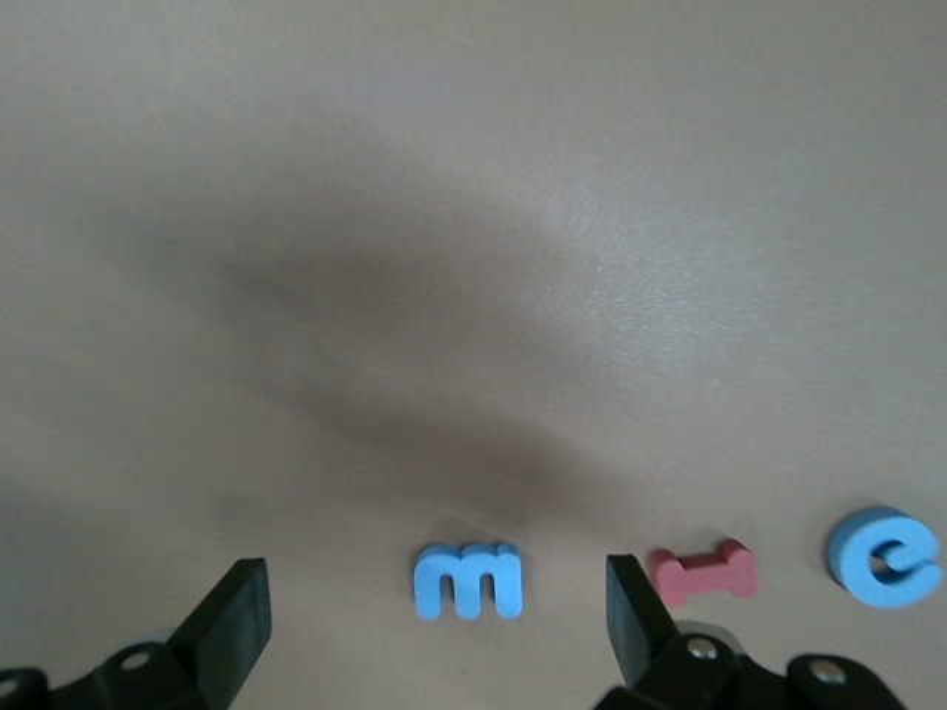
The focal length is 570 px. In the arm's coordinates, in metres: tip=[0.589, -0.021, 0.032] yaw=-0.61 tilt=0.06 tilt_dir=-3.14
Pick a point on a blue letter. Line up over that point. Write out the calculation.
Blue letter: pixel (465, 565)
Spot straight below the gripper: (449, 517)
Offset right in the image ≈ 0.006 m
Offset up in the image ≈ -0.013 m
Image right, in the arm's axes = (cos(yaw), sin(yaw)) = (cos(-0.61), sin(-0.61)) = (0.820, -0.573)
Image up, in the arm's axes = (-sin(yaw), cos(yaw)) = (0.573, 0.820)
Move = offset right × image right + offset up × image up = 0.006 × (0.820, -0.573) + (-0.013) × (0.573, 0.820) = (-0.003, -0.014) m
New position = tip + move = (0.589, -0.021) + (-0.003, -0.014) = (0.586, -0.035) m
Length of the move = √((-0.003)² + (-0.014)²) = 0.014 m
Lined up to begin with (within 0.02 m)? 0.014 < 0.02, so yes
